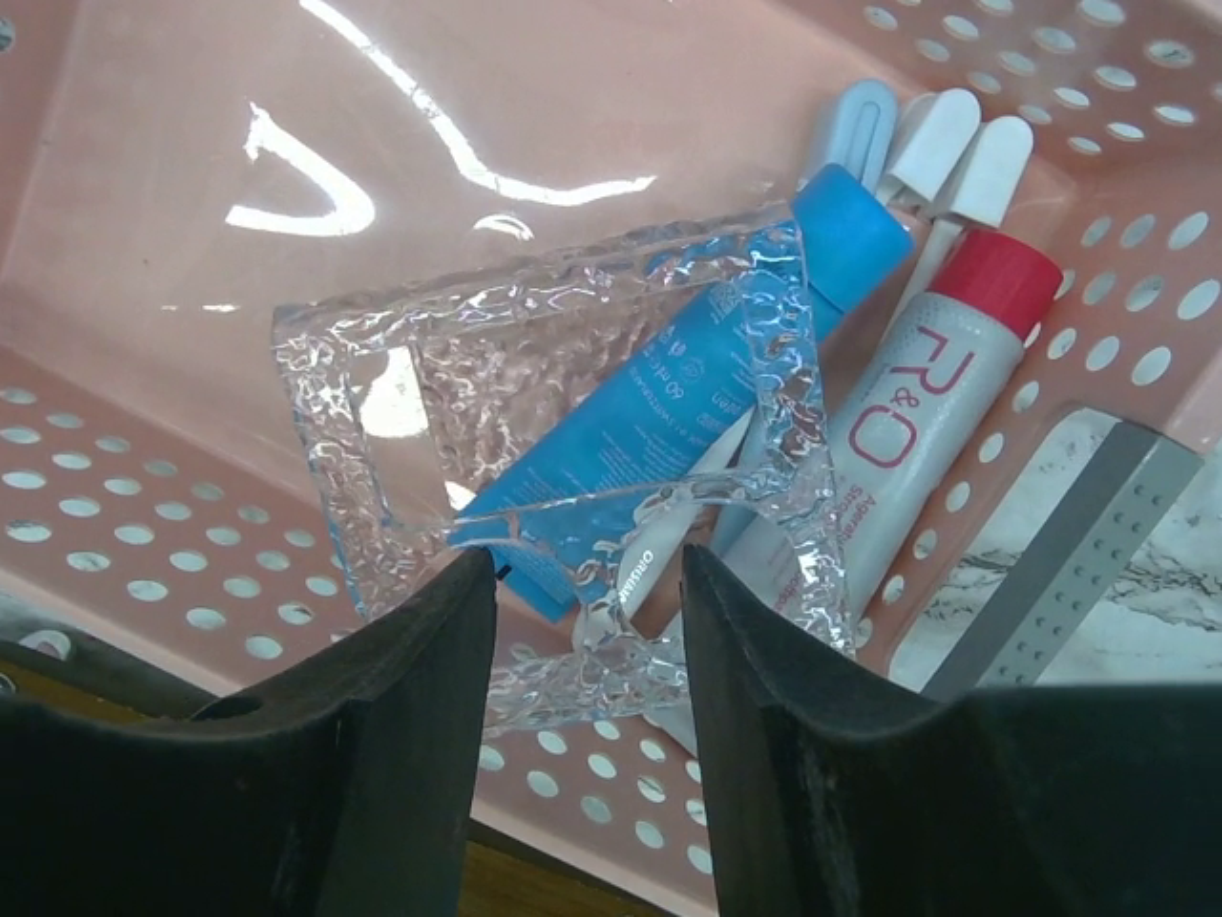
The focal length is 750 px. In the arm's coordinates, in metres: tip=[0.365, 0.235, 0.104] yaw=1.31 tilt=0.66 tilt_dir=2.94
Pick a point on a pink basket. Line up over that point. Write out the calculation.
Pink basket: pixel (218, 161)
Going straight down, the gripper lands at: (605, 497)
Gap right in the picture ≈ -0.112 m
Gap up in the picture ≈ 0.092 m
Picture right, in the arm's axes = (cos(yaw), sin(yaw)) = (cos(1.31), sin(1.31)) = (0.258, 0.966)
Picture up, in the arm's axes = (-sin(yaw), cos(yaw)) = (-0.966, 0.258)
Move = gap right × picture right + gap up × picture up = -0.112 × (0.258, 0.966) + 0.092 × (-0.966, 0.258) = (-0.118, -0.084) m
Goal = tip + move = (0.365, 0.235) + (-0.118, -0.084) = (0.247, 0.151) m
Distance to move = √((-0.118)² + (-0.084)²) = 0.145 m
Lined up before moving (within 0.02 m)? 0.145 ≥ 0.02, so no
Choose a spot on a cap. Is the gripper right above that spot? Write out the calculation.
Cap: pixel (995, 272)
Going straight down, the gripper lands at: (605, 497)
Gap right in the picture ≈ 0.096 m
Gap up in the picture ≈ 0.056 m
Picture right, in the arm's axes = (cos(yaw), sin(yaw)) = (cos(1.31), sin(1.31)) = (0.258, 0.966)
Picture up, in the arm's axes = (-sin(yaw), cos(yaw)) = (-0.966, 0.258)
Move = gap right × picture right + gap up × picture up = 0.096 × (0.258, 0.966) + 0.056 × (-0.966, 0.258) = (-0.029, 0.107) m
Goal = tip + move = (0.365, 0.235) + (-0.029, 0.107) = (0.336, 0.342) m
Distance to move = √((-0.029)² + 0.107²) = 0.111 m
Lined up (within 0.02 m)? 0.111 ≥ 0.02, so no
